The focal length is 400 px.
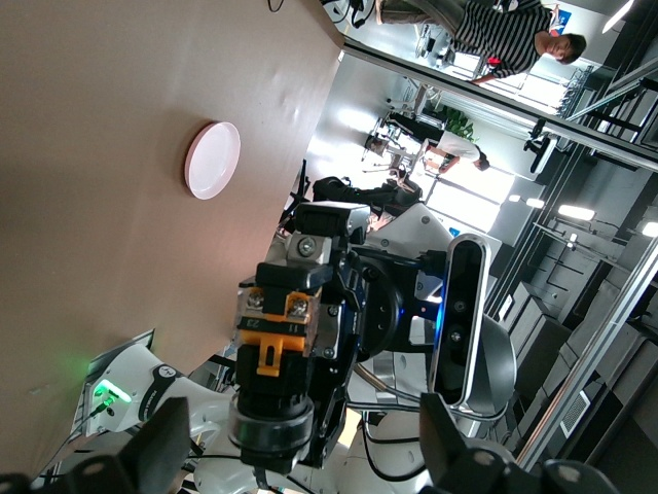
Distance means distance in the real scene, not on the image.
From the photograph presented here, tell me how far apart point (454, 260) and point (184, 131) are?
754 mm

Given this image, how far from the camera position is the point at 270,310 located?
14.8 centimetres

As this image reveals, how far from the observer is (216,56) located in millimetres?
789

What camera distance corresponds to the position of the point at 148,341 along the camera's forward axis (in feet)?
3.37

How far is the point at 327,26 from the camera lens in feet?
3.89

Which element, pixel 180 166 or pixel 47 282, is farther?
pixel 180 166

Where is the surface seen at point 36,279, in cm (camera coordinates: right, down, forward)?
(-46.9, 4.4, 62.6)

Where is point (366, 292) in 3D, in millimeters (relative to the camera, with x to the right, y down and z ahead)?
(17, 20, 198)

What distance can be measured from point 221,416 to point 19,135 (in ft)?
2.13

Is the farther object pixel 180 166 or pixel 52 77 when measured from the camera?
pixel 180 166

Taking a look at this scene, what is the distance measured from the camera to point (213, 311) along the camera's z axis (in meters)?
1.33

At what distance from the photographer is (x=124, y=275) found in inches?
32.45

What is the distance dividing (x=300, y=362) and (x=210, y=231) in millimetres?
983

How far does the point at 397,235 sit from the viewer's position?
0.711ft

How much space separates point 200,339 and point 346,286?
127.1 cm

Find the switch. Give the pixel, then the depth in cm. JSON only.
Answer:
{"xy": [272, 372], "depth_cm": 14.6}

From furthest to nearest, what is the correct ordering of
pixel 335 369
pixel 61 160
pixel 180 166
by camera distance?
pixel 180 166, pixel 61 160, pixel 335 369

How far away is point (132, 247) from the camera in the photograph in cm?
80.6
